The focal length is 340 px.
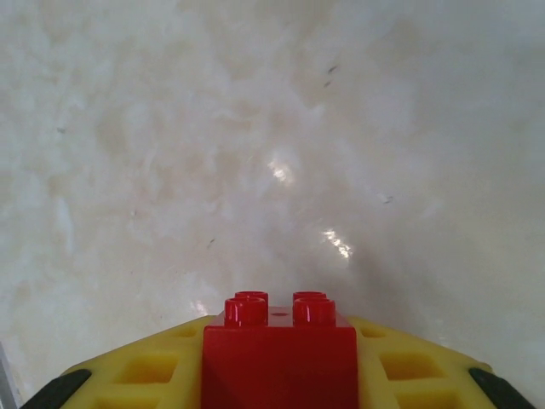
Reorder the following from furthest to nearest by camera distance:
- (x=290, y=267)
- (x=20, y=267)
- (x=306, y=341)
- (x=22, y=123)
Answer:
(x=22, y=123)
(x=20, y=267)
(x=290, y=267)
(x=306, y=341)

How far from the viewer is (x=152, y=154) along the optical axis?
0.154 metres

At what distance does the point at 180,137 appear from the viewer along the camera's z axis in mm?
152

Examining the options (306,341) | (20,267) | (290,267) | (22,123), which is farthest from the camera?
(22,123)

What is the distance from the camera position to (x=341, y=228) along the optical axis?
4.92 inches

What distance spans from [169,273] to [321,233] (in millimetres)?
65

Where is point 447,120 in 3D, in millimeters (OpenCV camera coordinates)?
(65, -32, 123)

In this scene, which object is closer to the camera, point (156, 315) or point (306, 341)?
point (306, 341)

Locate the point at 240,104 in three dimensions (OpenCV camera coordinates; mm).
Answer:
(-14, -46, 147)

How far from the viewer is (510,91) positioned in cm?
11.9

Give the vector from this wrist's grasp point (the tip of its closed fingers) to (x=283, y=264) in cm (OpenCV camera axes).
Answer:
(0.4, -1.4, 3.5)

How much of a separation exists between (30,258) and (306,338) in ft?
0.511

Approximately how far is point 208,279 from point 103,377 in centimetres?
7.4

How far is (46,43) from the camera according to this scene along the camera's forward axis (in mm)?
189

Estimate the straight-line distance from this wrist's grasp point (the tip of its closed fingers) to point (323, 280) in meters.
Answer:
0.036

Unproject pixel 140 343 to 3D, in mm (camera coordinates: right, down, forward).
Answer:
(-29, 30, 74)

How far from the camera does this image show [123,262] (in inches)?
5.76

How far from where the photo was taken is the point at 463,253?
0.369 feet

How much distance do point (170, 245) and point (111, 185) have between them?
44mm

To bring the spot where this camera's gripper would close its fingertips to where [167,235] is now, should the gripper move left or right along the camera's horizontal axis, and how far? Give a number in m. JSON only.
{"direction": "left", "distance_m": 0.046}

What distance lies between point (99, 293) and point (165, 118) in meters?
0.085

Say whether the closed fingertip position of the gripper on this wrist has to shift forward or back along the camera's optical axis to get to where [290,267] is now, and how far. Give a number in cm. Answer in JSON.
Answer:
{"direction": "forward", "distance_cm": 3.4}

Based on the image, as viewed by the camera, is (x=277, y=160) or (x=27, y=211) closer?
(x=277, y=160)

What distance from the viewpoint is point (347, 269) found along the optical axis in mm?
121

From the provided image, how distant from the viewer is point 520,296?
10.6 cm

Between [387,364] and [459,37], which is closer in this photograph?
[387,364]

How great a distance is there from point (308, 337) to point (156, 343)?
34 mm
